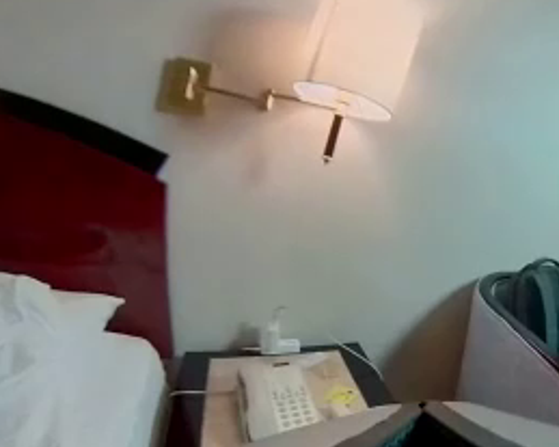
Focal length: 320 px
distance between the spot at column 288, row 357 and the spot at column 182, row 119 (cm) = 67
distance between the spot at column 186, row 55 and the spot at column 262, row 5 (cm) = 23
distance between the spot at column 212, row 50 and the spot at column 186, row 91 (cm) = 12
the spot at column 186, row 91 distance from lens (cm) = 82
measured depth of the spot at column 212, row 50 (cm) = 82
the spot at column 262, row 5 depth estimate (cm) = 81
